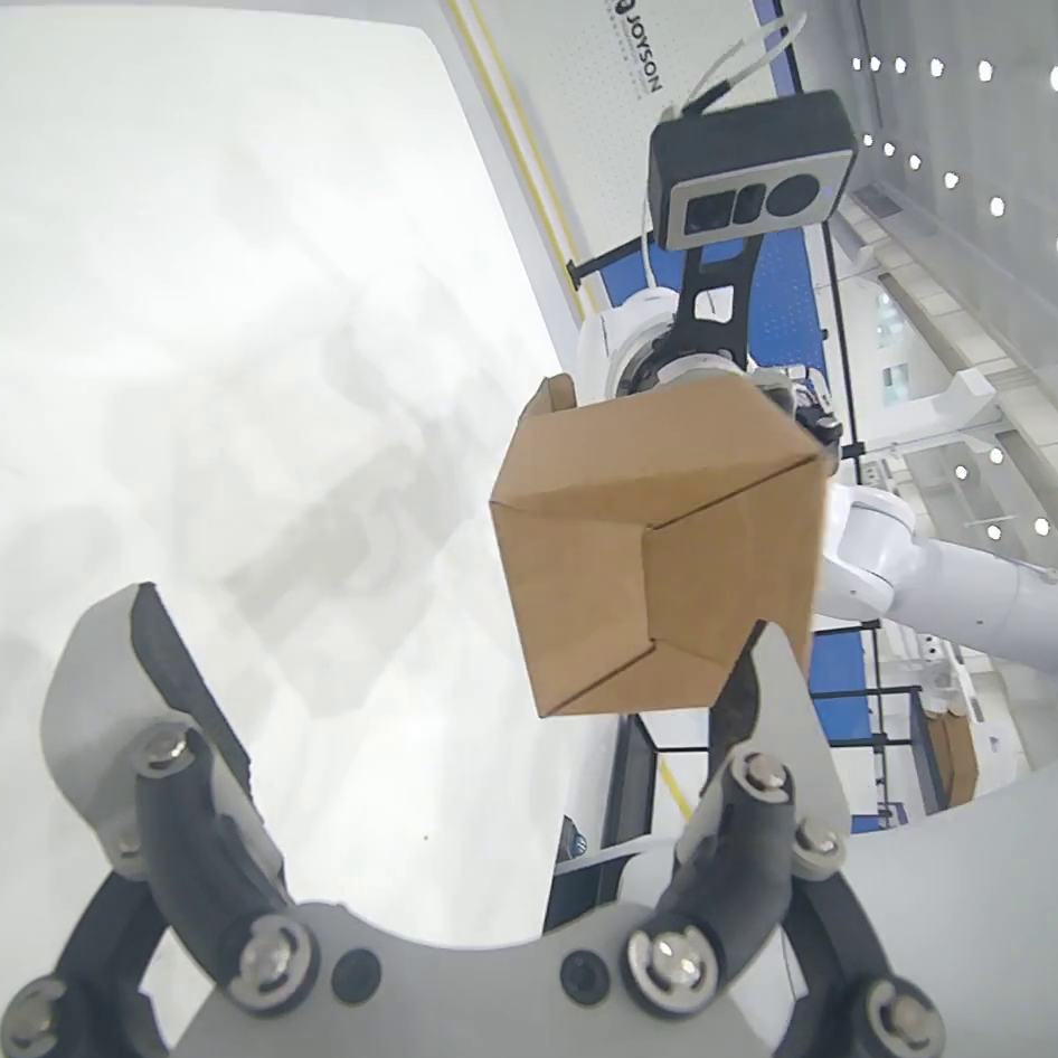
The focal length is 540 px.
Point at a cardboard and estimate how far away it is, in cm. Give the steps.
Pixel: (657, 522)
Edge pixels: (499, 545), (819, 545)
Apparent size = 819 - 499 = 320 px
Actual size ≈ 8.1 cm
Distance = focal length × actual size / apparent size = 540 × 8.1 / 320 = 13.7 cm
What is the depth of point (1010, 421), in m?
4.288
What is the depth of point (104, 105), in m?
0.202
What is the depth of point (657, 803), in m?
2.478
